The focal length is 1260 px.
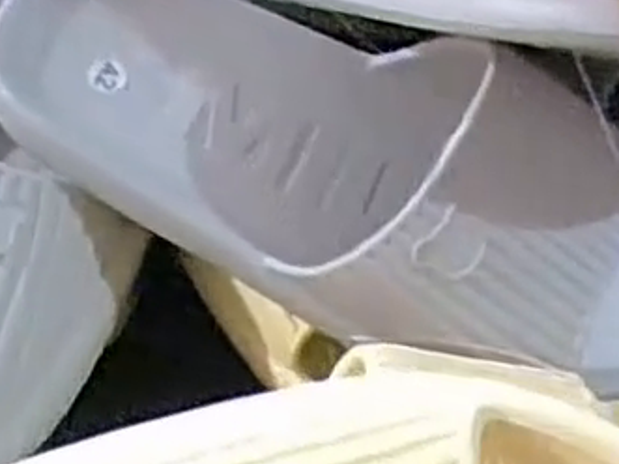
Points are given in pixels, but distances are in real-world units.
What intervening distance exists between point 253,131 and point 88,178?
58mm

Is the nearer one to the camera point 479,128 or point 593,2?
point 593,2

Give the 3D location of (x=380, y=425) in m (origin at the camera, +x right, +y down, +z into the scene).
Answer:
(0.013, 0.035, 0.224)

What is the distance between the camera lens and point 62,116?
1.408 ft

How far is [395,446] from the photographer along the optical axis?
221 millimetres

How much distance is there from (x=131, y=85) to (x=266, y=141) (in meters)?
0.049

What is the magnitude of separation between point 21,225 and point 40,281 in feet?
0.062

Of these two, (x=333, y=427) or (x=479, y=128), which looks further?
(x=479, y=128)

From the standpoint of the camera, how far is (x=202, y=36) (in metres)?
0.447

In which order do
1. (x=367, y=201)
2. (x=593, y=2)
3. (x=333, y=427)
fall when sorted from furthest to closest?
(x=367, y=201)
(x=593, y=2)
(x=333, y=427)

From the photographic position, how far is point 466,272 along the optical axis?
39.5 centimetres

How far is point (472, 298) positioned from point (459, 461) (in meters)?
0.179

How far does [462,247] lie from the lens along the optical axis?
39.4 centimetres

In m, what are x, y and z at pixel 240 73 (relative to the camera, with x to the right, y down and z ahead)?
(-0.024, -0.055, 0.449)

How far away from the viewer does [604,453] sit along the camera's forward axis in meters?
0.236

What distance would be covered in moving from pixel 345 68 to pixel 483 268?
0.322 feet

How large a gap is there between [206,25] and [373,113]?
65 mm

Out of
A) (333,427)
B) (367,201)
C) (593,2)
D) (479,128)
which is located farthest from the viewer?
(367,201)

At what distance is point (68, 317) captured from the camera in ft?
1.398

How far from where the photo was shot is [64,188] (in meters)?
0.427

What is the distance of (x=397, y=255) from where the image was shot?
389 mm

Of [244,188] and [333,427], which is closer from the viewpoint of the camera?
[333,427]

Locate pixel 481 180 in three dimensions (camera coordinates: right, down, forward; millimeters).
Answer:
(54, -16, 397)
